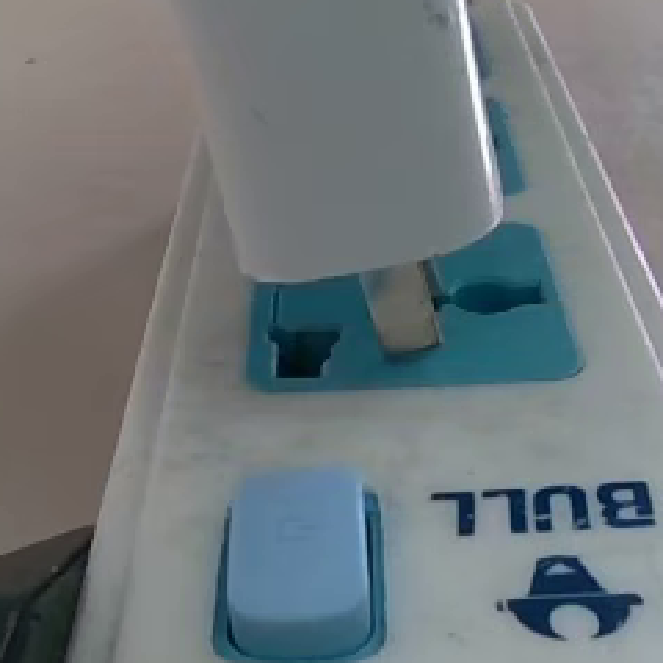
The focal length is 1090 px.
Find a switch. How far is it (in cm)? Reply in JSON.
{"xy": [299, 564], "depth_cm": 8.4}
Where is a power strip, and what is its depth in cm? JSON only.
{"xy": [440, 617], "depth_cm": 8.3}
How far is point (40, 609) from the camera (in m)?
0.082
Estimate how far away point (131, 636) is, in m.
0.082
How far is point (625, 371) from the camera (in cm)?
10.7
